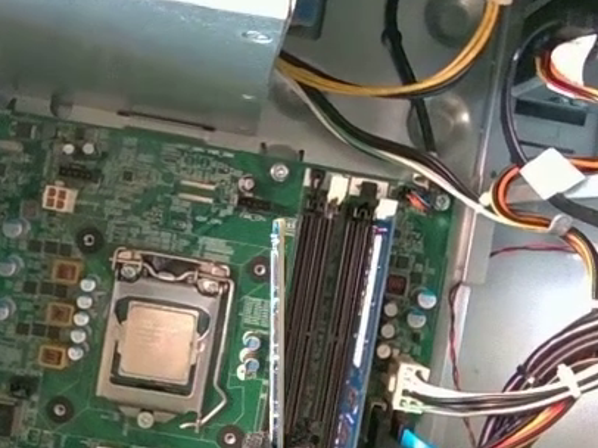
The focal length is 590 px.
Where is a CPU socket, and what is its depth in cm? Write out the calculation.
Pixel: (167, 316)
Endpoints: (155, 417), (176, 256)
Size in pixels = √((176 − 155)² + (417 − 256)²) = 162 px
True size ≈ 7.0 cm
Depth = focal length × true size / size in pixels = 590 × 7.0 / 162 = 25.5 cm
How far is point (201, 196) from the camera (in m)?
0.26
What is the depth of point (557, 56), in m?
0.21
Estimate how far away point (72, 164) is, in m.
0.25
